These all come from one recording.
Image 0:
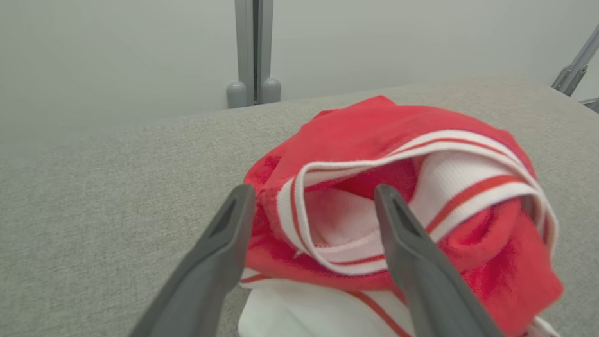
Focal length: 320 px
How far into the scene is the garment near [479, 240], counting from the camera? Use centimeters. roughly 9.5 cm
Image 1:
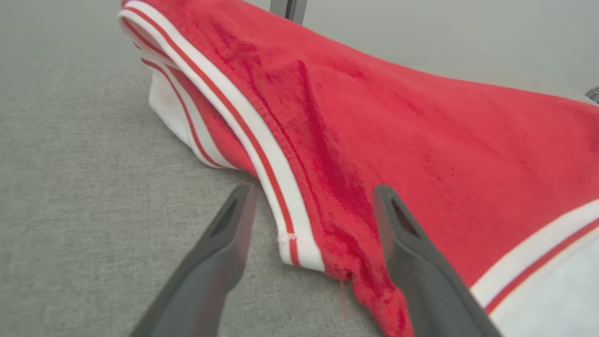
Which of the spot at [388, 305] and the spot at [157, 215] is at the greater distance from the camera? the spot at [157, 215]
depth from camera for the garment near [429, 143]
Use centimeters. roughly 16.5 cm
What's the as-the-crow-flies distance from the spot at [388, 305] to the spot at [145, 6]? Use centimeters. roughly 17.9 cm
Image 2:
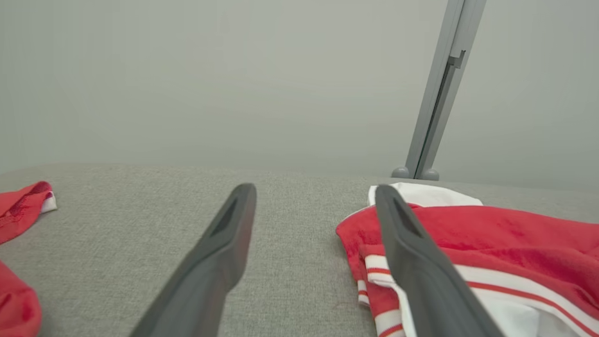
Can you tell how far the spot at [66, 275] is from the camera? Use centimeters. roughly 23.2 cm
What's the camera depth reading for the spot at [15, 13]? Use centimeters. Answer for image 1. roughly 46.0 cm
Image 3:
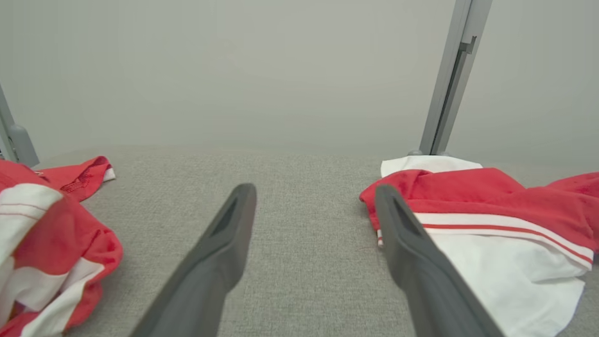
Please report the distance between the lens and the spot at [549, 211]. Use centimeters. roughly 23.2 cm
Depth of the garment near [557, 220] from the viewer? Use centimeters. roughly 22.5 cm
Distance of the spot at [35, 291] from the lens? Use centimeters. roughly 18.0 cm
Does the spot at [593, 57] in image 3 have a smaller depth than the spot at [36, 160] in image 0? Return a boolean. false
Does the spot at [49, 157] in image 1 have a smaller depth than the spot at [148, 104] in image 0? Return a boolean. true
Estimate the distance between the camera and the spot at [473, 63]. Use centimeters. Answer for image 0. roughly 78.5 cm
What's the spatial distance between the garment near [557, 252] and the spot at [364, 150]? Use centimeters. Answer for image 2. roughly 50.5 cm
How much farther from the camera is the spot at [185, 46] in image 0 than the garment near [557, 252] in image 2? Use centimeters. 34.3 cm
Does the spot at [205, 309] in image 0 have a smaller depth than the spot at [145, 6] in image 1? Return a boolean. true
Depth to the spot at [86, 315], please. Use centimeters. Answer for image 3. roughly 18.6 cm
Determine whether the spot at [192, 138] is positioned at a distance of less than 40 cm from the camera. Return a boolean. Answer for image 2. false
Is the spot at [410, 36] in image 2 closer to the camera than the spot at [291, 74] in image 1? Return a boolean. false
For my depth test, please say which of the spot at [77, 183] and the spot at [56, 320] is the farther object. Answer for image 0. the spot at [77, 183]
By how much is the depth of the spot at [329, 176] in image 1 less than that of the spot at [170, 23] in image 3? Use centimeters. 48.7 cm
